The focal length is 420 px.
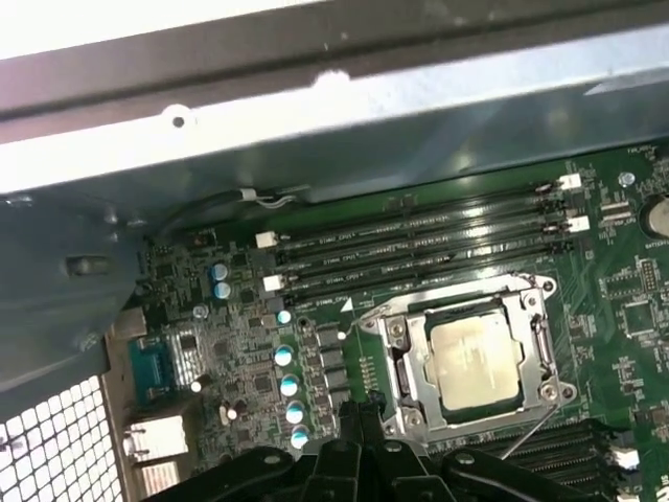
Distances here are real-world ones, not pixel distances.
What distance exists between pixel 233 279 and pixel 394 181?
0.302ft

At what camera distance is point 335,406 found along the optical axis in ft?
0.66

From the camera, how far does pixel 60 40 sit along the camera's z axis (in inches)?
2.26

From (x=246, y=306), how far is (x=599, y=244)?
0.18 m

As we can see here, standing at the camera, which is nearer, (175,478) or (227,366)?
(175,478)

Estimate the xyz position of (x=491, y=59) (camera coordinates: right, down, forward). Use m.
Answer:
(0.023, -0.029, 0.060)

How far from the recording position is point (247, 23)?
0.192 feet

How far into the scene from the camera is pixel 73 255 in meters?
0.12

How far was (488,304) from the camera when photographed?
0.21m

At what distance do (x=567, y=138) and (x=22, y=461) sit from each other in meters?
0.22

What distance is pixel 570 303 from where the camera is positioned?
21.2 centimetres

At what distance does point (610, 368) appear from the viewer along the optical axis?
0.697 ft

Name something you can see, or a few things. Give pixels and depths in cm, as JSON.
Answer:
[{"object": "cpu", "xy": [476, 359], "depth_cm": 20.2}]

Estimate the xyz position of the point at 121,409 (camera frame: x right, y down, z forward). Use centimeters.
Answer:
(-9.2, 6.6, 17.8)

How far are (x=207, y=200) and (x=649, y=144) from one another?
224mm

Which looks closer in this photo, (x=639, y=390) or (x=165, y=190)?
(x=165, y=190)

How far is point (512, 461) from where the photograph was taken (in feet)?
0.68

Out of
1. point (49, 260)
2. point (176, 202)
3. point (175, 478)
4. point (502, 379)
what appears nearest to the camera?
point (49, 260)
